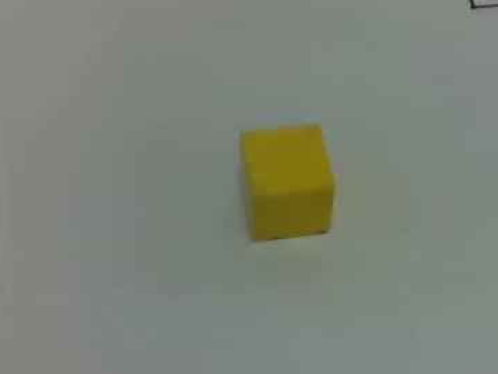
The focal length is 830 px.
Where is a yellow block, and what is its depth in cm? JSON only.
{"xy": [288, 179], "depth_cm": 38.5}
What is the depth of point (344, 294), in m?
0.40
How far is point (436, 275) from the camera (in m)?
0.41
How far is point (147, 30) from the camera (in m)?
0.49
